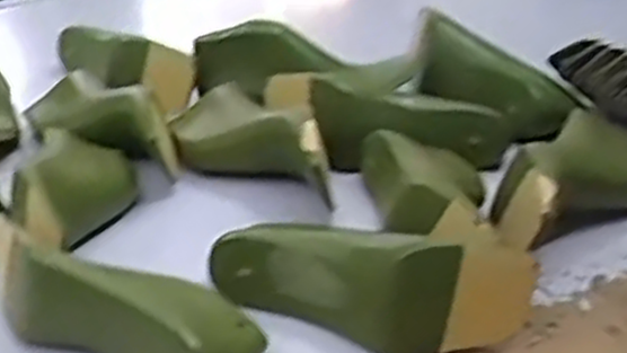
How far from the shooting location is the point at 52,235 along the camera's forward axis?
0.591 m

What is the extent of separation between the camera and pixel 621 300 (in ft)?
2.052

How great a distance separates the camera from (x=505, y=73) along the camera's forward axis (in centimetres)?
83.0

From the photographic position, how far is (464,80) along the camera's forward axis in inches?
35.11

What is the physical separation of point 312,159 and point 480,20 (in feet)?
3.148

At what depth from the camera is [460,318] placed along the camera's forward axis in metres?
0.623

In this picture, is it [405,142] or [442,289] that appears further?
[405,142]

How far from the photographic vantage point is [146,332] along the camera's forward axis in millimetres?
531

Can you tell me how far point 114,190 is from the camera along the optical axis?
71.9cm

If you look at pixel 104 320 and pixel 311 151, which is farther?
pixel 311 151

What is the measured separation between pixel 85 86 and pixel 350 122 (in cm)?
27.5

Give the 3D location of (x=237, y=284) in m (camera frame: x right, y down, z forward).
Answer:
(-0.053, 0.075, 0.620)

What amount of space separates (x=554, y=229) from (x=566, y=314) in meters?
0.093

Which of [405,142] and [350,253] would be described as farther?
[405,142]

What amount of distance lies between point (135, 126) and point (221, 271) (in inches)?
7.78

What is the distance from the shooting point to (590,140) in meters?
0.716

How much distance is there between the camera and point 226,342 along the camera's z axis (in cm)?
54.2

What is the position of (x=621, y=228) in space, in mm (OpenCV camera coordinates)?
(221, 39, 678)

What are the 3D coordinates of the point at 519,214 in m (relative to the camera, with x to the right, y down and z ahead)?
(0.138, 0.027, 0.629)

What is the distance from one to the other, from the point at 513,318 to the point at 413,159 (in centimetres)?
16.1

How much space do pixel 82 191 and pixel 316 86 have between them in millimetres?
224
